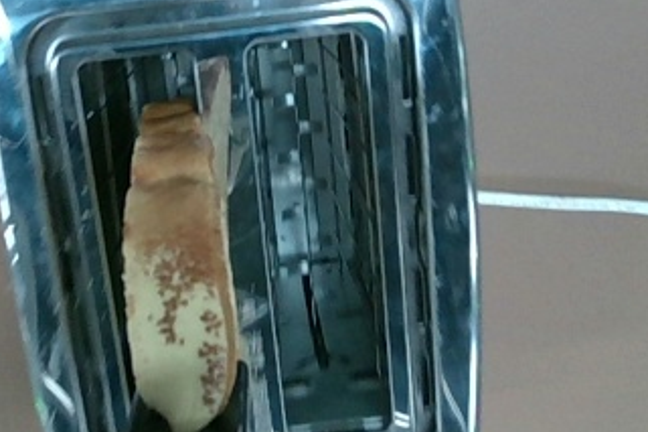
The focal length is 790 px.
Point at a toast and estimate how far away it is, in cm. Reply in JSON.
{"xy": [179, 280], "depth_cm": 14.0}
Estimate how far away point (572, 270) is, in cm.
44.5
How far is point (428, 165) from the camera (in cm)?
25.0
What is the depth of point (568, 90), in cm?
42.2
